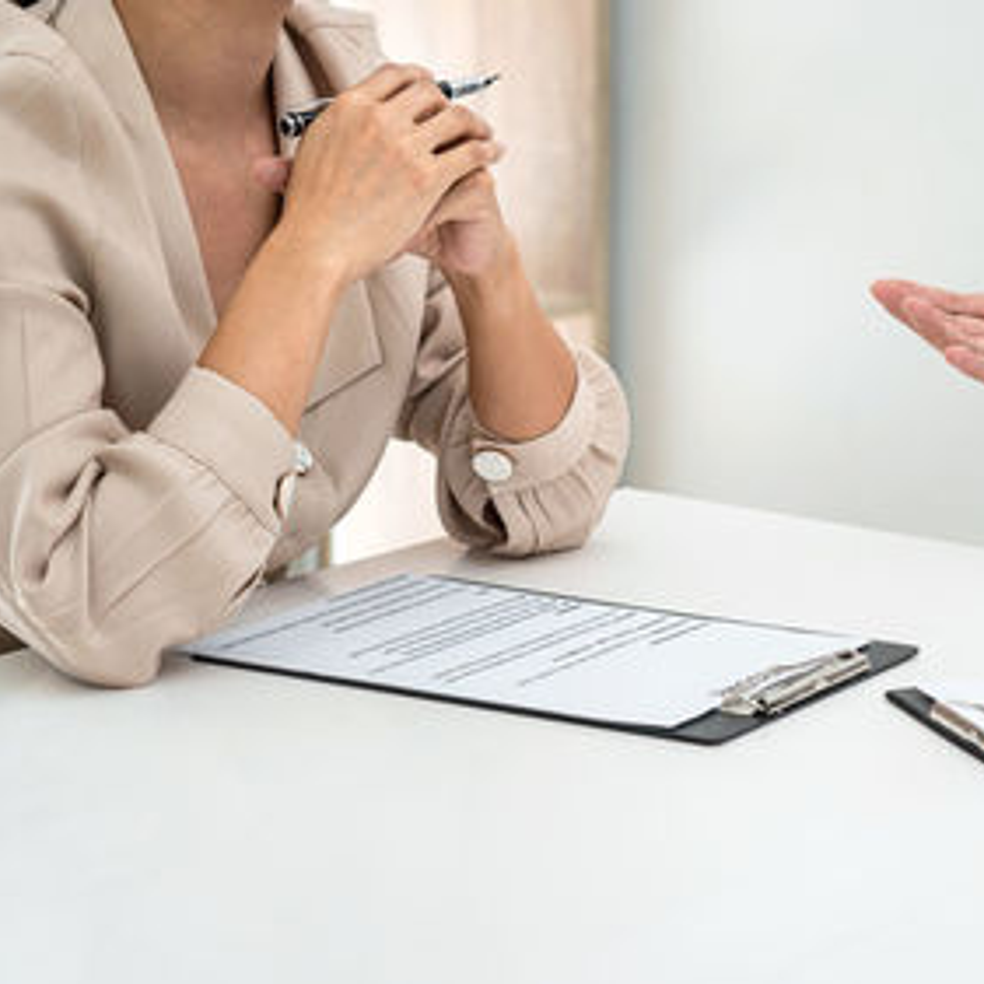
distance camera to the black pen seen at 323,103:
1.33 m.
